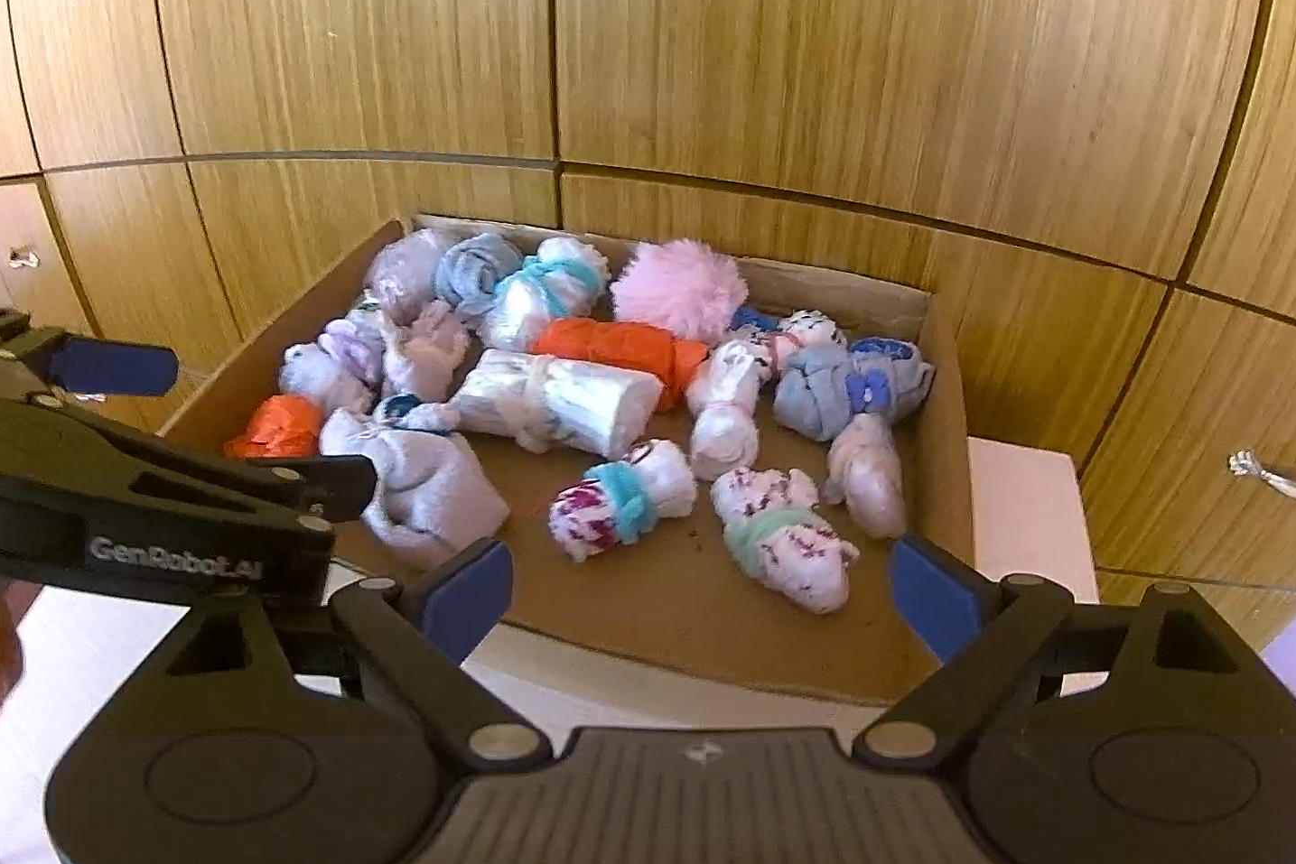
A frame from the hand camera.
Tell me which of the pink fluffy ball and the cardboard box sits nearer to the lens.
cardboard box

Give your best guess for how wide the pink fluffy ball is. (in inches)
2.0

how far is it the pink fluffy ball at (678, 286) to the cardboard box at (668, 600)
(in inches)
5.0

